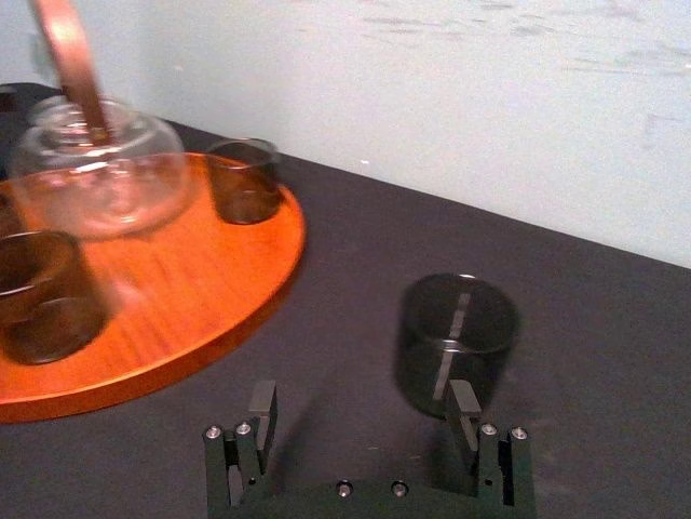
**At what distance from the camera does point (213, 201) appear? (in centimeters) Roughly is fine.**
40 cm.

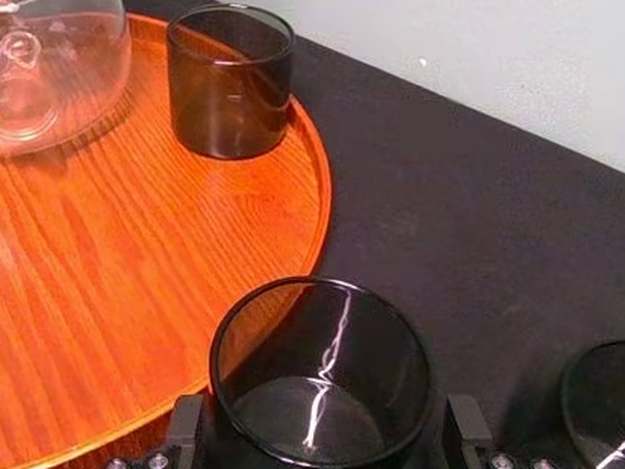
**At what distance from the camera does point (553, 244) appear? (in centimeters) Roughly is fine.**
31 cm.

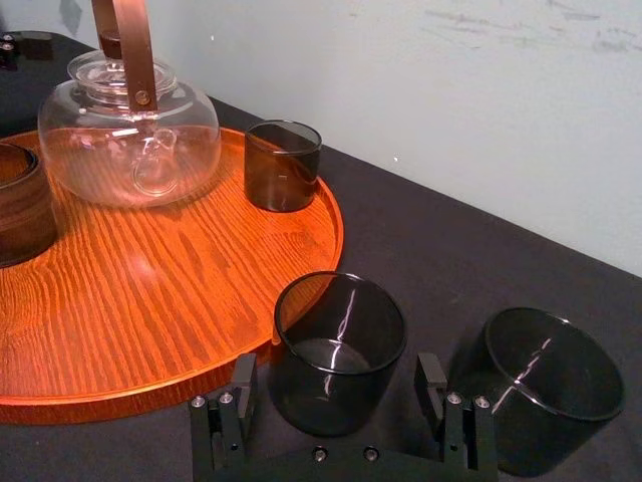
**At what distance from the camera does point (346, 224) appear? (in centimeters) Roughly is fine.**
36 cm.

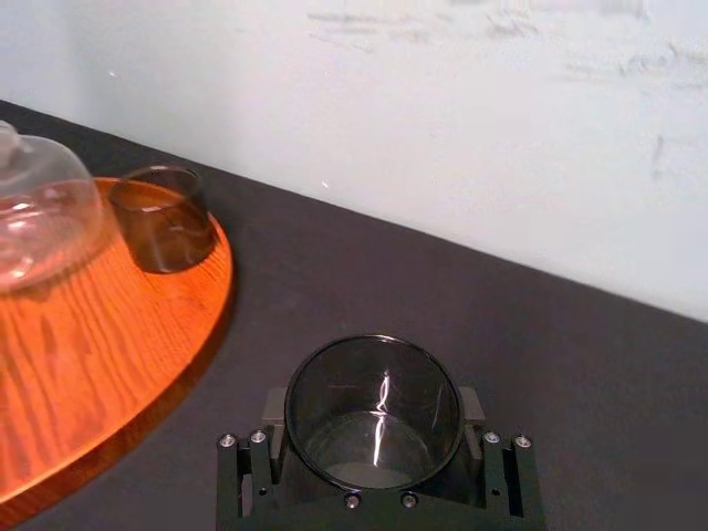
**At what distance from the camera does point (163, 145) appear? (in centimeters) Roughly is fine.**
53 cm.

